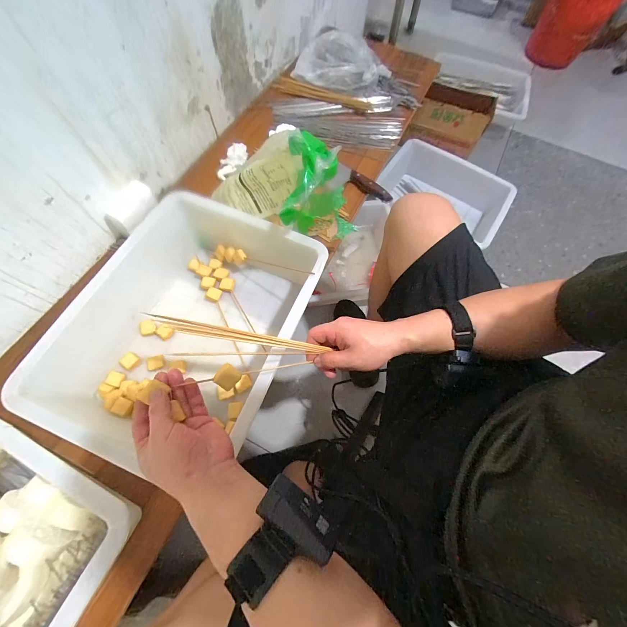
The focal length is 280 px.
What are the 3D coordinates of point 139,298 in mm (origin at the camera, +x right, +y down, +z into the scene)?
(-312, -26, 501)

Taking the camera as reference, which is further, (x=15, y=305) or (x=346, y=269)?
(x=346, y=269)

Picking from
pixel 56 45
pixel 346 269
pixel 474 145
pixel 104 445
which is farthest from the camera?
pixel 474 145

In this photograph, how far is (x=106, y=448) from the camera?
0.344 meters

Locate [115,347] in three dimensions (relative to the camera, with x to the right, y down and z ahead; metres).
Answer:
(-0.348, 0.061, 0.492)

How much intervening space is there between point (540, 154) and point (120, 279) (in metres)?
1.654

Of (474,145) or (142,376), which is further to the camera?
(474,145)

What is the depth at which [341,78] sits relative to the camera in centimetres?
80.7

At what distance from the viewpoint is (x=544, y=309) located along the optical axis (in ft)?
1.128

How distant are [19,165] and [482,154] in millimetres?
1475

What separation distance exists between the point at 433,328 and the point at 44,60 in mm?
636

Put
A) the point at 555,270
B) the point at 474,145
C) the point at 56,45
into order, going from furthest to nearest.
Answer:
the point at 474,145, the point at 555,270, the point at 56,45

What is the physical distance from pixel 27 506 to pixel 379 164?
91.4cm

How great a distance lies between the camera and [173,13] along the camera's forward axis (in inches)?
19.65

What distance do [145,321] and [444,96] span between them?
49.71 inches

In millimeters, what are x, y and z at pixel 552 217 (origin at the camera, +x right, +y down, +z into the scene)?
(927, -372, 1082)

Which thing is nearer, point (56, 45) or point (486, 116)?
point (56, 45)

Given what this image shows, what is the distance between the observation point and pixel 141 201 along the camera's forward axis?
0.587m

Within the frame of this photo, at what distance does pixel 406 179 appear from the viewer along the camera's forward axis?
1083mm

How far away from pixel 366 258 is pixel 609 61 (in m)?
2.027

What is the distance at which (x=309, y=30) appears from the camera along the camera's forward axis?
2.910ft

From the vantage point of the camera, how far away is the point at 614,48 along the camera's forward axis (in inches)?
60.58

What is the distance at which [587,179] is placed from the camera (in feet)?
3.838
